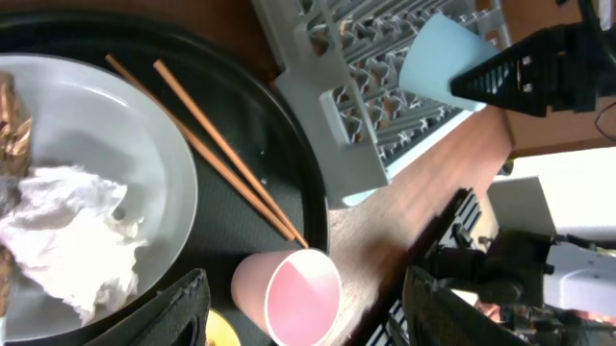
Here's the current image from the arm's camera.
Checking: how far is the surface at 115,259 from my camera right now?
approximately 21.9 cm
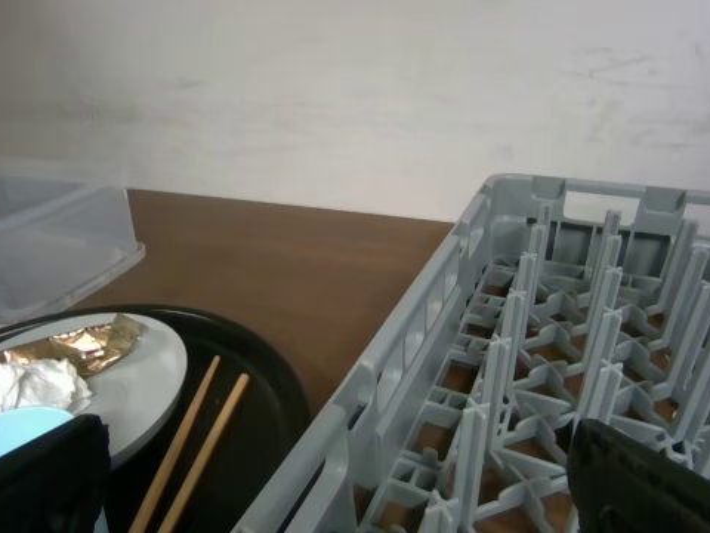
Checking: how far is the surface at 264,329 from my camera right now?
approximately 43.8 cm
